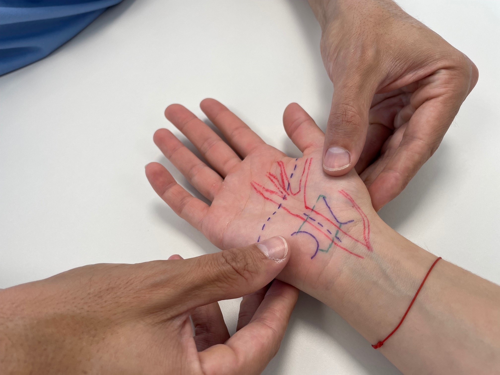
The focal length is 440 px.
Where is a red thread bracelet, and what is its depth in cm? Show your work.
Location: (407, 309)
Endpoints: (377, 348), (440, 257)
Size in the image = sqrt((440 - 377)^2 + (348 - 257)^2) = 111 px
Actual size: about 6.0 cm
Distance from the camera = focal length * actual size / size in the image = 440 * 6.0 / 111 = 23.8 cm
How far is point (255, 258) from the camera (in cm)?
21.9
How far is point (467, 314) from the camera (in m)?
0.224
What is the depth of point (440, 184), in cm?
29.4
